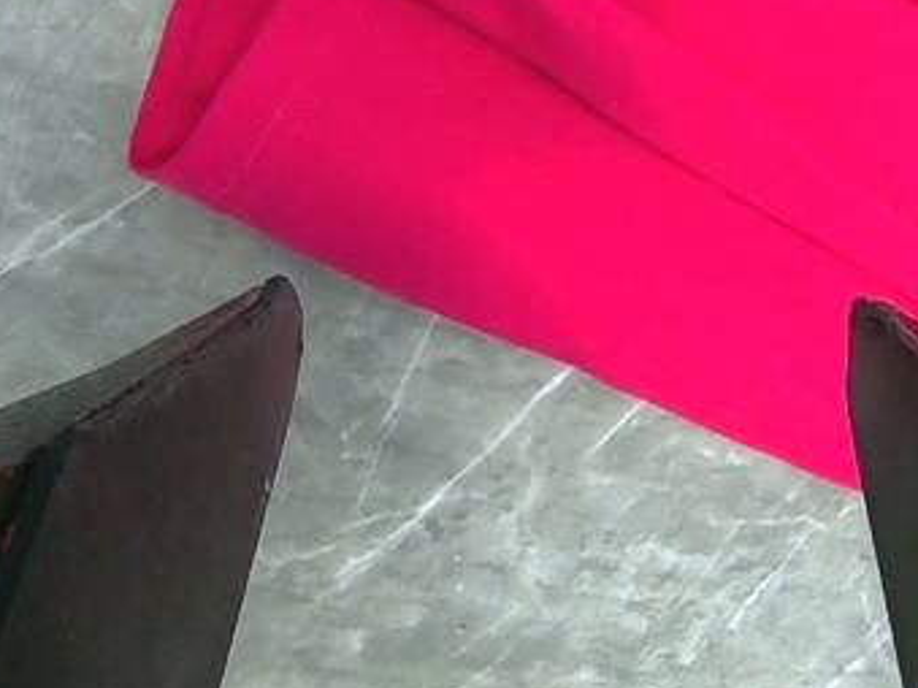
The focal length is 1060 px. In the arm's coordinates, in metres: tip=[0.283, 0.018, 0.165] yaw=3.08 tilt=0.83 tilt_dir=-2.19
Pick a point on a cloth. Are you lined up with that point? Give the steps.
Cloth: pixel (651, 6)
Going straight down, the gripper lands at: (308, 155)
Offset right in the image ≈ 0.104 m
Offset up in the image ≈ 0.036 m
Image right, in the arm's axes = (cos(yaw), sin(yaw)) = (cos(3.08), sin(3.08)) = (-0.998, 0.062)
Image up, in the arm's axes = (-sin(yaw), cos(yaw)) = (-0.062, -0.998)
Move = offset right × image right + offset up × image up = 0.104 × (-0.998, 0.062) + 0.036 × (-0.062, -0.998) = (-0.106, -0.029) m
Goal = tip + move = (0.283, 0.018) + (-0.106, -0.029) = (0.177, -0.011) m
Distance to move = √((-0.106)² + (-0.029)²) = 0.110 m
Lined up (within 0.02 m)? 0.110 ≥ 0.02, so no
